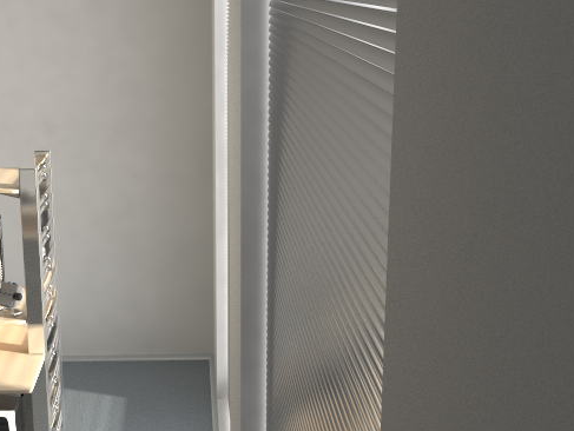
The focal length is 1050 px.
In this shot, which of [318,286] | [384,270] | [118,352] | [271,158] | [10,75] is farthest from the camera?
[118,352]

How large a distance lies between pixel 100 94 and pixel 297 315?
14.7 feet

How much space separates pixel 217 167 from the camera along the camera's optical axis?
18.1ft

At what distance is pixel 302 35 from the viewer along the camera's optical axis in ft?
6.03

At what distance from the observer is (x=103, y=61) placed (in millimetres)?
6129

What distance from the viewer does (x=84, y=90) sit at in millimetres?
6156

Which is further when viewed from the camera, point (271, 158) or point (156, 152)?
point (156, 152)

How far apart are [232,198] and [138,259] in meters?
3.28

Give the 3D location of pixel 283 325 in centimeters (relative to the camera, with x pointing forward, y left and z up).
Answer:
(225, 1, -24)

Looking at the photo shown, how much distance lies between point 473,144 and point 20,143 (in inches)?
235

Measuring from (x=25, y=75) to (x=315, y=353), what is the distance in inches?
190

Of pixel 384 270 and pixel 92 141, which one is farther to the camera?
pixel 92 141

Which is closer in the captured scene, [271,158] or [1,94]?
[271,158]

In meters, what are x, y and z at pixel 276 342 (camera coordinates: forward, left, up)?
(2.44, 0.03, -0.30)

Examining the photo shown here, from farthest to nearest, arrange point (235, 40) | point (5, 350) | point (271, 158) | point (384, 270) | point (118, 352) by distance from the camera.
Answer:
point (118, 352) → point (5, 350) → point (235, 40) → point (271, 158) → point (384, 270)

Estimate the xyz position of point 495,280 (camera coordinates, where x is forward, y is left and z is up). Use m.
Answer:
(0.44, -0.09, -0.03)

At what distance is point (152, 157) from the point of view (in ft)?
20.6

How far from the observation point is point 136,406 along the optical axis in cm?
581

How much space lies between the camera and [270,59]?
2.59m

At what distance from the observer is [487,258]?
45cm

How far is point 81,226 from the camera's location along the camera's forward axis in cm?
633

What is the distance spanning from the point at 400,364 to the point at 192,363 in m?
5.96

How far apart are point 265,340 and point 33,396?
7.00ft
